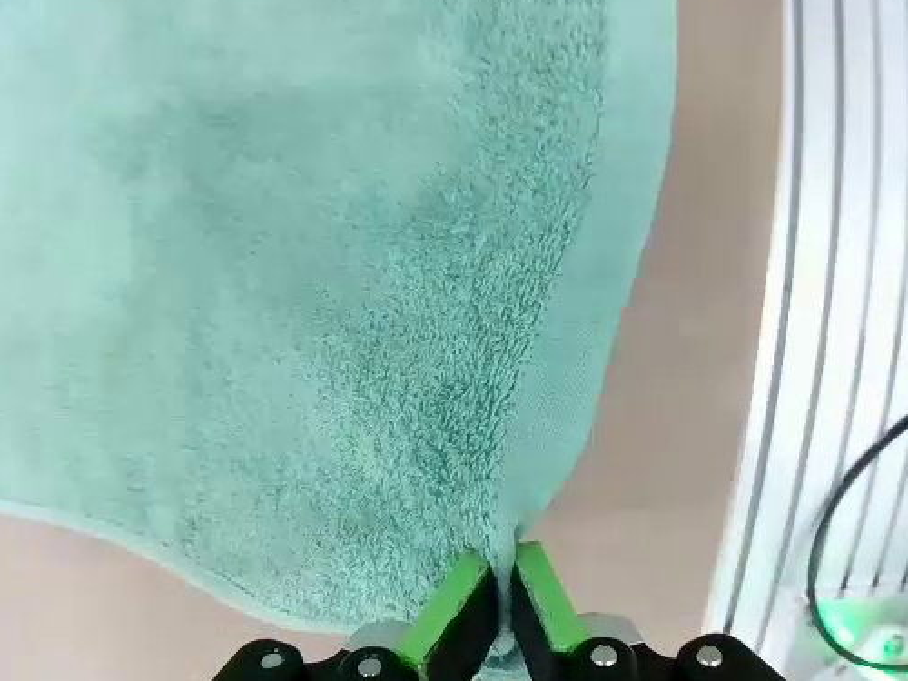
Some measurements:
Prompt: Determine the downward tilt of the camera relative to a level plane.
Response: 80°

